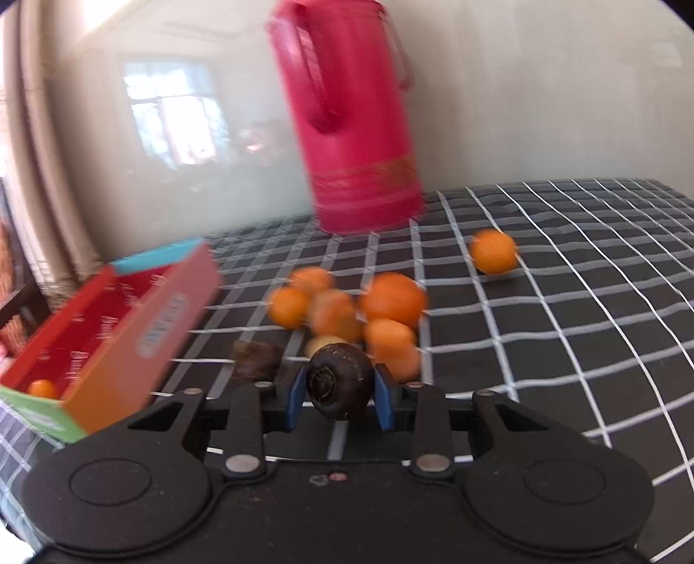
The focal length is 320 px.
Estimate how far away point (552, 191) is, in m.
0.367
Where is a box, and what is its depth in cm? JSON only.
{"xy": [107, 347], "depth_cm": 17.2}
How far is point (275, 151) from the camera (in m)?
0.475
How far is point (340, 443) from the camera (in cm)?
14.9
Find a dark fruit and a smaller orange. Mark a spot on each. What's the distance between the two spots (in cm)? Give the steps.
Dark fruit: at (338, 372), depth ≈ 11.9 cm
Smaller orange: at (287, 308), depth ≈ 22.9 cm
Offset across the image ≈ 4.1 cm
Depth offset = 22.9 - 11.9 = 11.0 cm
Distance = sqrt(offset across the image^2 + depth offset^2) = sqrt(4.1^2 + 11.0^2) = 11.7 cm
